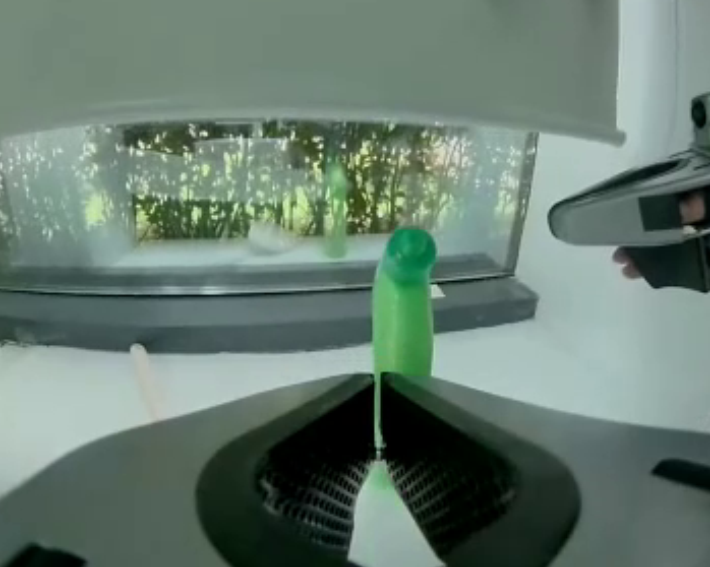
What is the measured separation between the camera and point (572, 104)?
0.234 metres

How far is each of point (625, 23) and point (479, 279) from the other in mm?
455

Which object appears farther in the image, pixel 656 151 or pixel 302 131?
pixel 302 131

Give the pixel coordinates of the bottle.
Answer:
(403, 309)

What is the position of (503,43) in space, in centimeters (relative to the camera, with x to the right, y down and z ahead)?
(13.2, -21.1, 20.3)

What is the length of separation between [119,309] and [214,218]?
0.706ft

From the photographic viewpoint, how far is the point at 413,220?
54.8 centimetres

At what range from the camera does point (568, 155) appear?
1.268 ft

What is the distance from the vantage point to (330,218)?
0.535 metres

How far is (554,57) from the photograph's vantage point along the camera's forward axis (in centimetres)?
21.1

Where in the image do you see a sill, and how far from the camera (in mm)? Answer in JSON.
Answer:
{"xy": [259, 309], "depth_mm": 442}

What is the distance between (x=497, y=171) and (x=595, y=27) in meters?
0.307

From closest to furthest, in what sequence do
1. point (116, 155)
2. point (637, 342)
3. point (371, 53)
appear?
point (371, 53)
point (637, 342)
point (116, 155)

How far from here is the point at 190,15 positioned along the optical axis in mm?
166

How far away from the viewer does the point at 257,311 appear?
0.437 meters

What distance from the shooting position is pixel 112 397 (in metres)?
0.341

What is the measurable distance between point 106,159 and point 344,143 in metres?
0.421

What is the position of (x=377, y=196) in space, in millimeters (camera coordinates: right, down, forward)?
(39, -154, 523)

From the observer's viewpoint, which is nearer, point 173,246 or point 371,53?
point 371,53
